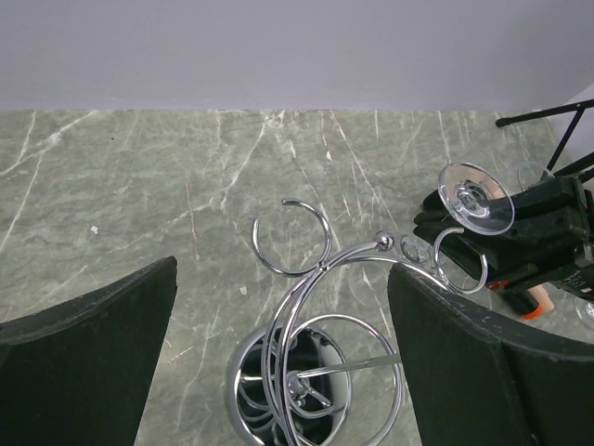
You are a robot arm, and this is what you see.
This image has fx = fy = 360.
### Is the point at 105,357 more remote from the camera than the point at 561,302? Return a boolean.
false

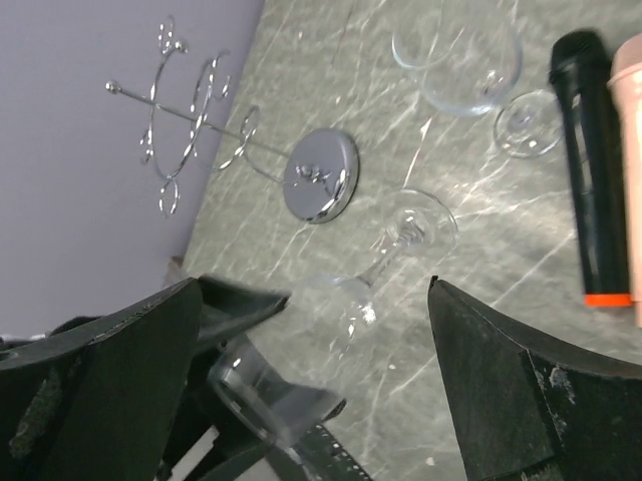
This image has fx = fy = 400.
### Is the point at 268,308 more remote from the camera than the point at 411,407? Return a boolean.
false

